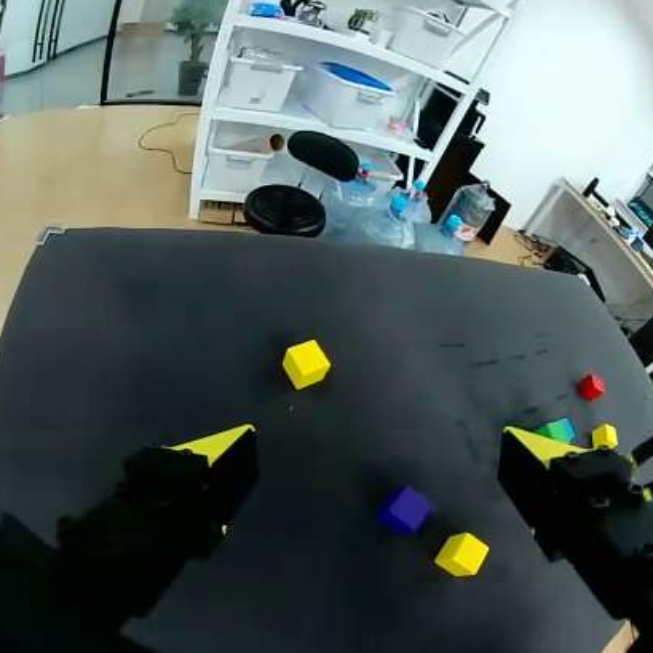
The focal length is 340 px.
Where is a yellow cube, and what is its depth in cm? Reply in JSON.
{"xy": [305, 363], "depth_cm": 29.1}
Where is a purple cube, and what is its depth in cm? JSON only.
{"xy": [406, 510], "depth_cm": 23.3}
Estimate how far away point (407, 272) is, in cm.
49.3
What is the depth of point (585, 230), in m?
2.723
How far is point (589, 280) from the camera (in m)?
2.449
